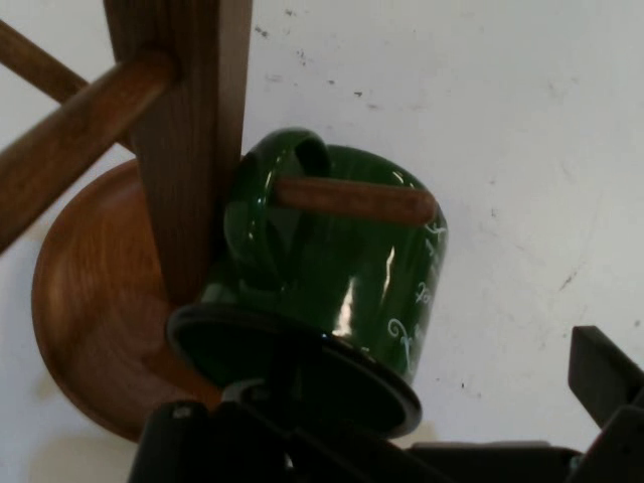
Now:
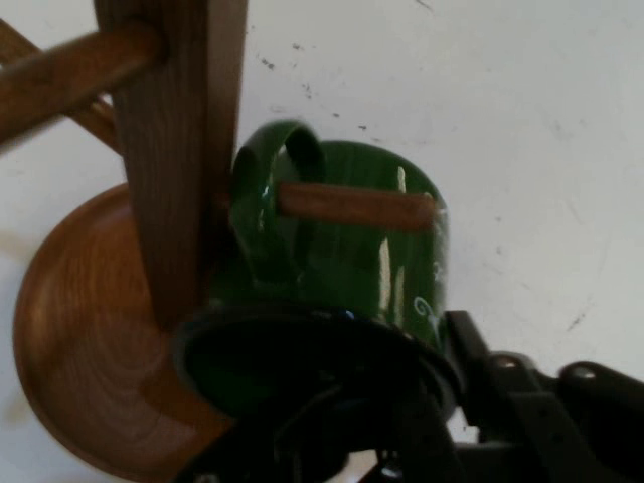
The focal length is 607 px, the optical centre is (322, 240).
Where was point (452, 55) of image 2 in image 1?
[446, 16]
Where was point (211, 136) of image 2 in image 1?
[222, 142]
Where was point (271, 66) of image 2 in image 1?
[264, 34]
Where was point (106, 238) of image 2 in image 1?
[113, 217]
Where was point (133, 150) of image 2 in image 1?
[147, 154]
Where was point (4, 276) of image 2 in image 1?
[17, 256]
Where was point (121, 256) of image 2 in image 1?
[129, 233]
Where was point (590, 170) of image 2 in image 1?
[583, 130]
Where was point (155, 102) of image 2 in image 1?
[169, 115]
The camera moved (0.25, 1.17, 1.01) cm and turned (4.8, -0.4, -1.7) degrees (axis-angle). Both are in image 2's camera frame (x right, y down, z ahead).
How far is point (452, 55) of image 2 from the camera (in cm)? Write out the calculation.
Match in image 1: (446, 16)
Lens distortion: small
Corrected for the turn = (446, 16) rotated by (-4.8, 0.4, 1.7) degrees = (453, 76)
Shift in y = 76 - 55 = 21 px
Pixels from centre = 76 - 240 = -164 px
Depth = (focal length * move down - pixels from centre * move ahead) / shift = (607 * 1.17 - (-164) * 1.01) / 21 = (710.19 - (-165.64)) / 21 = 875.83 / 21 = 41.7 cm
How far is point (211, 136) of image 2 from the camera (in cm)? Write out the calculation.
Match in image 1: (222, 142)
Lens distortion: small
Corrected for the turn = (222, 142) rotated by (-4.8, 0.4, 1.7) degrees = (230, 191)
Shift in y = 191 - 136 = 55 px
Pixels from centre = 191 - 240 = -49 px
Depth = (focal length * move down - pixels from centre * move ahead) / shift = (607 * 1.17 - (-49) * 1.01) / 55 = (710.19 - (-49.49)) / 55 = 759.68 / 55 = 13.8 cm
